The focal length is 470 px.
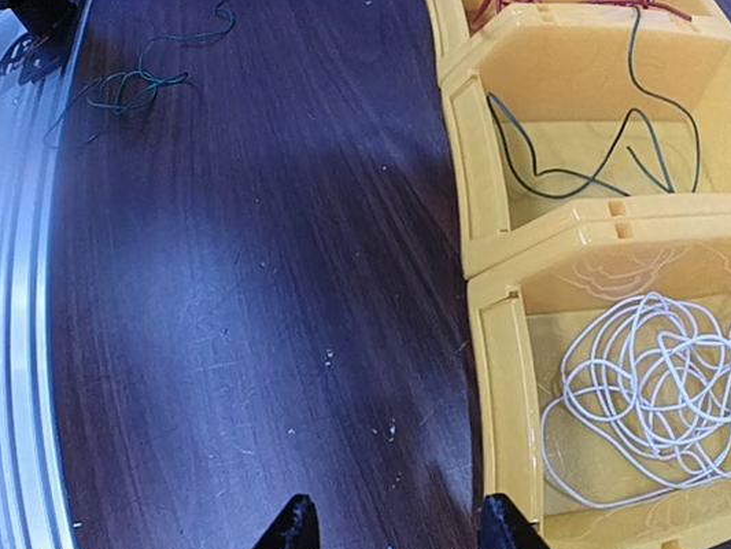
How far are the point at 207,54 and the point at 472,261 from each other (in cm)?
28.9

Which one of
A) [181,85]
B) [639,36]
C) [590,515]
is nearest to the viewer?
[590,515]

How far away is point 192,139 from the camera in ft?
1.000

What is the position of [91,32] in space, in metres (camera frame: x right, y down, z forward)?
(-0.306, -0.264, 0.405)

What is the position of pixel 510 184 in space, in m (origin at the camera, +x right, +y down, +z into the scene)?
(0.081, -0.050, 0.248)

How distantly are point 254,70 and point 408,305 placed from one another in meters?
0.218

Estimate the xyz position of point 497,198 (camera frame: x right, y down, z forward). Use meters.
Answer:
(0.058, -0.034, 0.199)

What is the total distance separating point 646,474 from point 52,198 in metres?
0.431

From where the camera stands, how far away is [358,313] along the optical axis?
0.237m

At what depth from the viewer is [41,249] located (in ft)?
0.962

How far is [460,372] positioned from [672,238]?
0.116 meters

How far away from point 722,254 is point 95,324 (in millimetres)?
340

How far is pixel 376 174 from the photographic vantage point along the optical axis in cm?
26.8

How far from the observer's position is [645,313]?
0.663 feet

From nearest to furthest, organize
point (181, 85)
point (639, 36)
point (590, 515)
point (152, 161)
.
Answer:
point (590, 515), point (639, 36), point (152, 161), point (181, 85)

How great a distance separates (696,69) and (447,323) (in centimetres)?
20.8

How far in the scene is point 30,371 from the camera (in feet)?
0.838

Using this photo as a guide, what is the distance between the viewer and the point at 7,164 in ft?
1.125

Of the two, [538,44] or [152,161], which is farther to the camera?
[152,161]

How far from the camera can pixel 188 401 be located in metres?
0.233

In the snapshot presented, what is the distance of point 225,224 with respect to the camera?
27.1 centimetres
